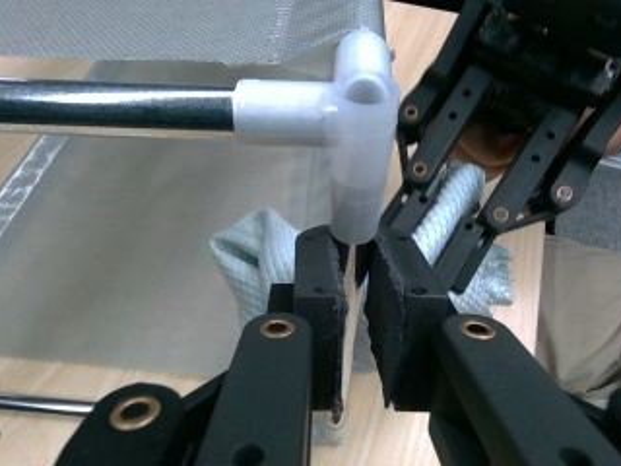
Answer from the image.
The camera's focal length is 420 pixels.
1. How far from the white corner connector at x=358, y=127 is the point at x=577, y=391 in centimetres? Round it. Leave out the unit.
38
2. In this photo, does the white corner connector at x=358, y=127 lie less than 5 centimetres from the point the shot was taken from?
no
3. Camera distance of the point at x=47, y=228 in centimetres? Round it. Leave out the unit.
32
4. The point at x=577, y=391 or the point at x=544, y=437: which one is nearer the camera?
point at x=544, y=437
5. Depth reading at the point at x=381, y=160 in centimetres? Round it. Leave out the unit.
7
6. Work out how far the point at x=381, y=160 is from the point at x=596, y=199. (Unit: centimetres) Round it. Leave out the unit.
139
7. So how far away from us is the point at x=10, y=280 in this picture in centimetres? Round it. Leave out the unit.
29
